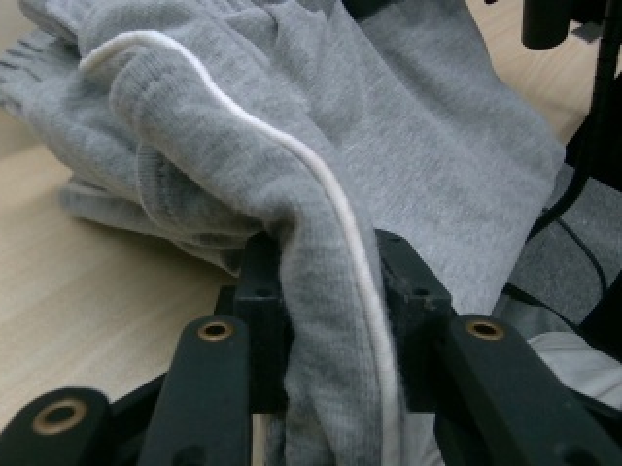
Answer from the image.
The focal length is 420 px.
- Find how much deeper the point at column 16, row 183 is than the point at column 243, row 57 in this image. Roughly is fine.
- 3 inches
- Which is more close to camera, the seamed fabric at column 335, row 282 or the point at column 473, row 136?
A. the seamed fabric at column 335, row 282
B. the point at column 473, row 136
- A. the seamed fabric at column 335, row 282
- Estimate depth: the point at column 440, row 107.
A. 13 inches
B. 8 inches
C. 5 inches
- B. 8 inches
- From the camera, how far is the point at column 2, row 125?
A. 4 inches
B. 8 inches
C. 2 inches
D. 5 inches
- B. 8 inches
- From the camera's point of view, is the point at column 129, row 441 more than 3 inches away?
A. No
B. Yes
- A. No
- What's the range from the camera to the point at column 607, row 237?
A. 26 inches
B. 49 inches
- B. 49 inches
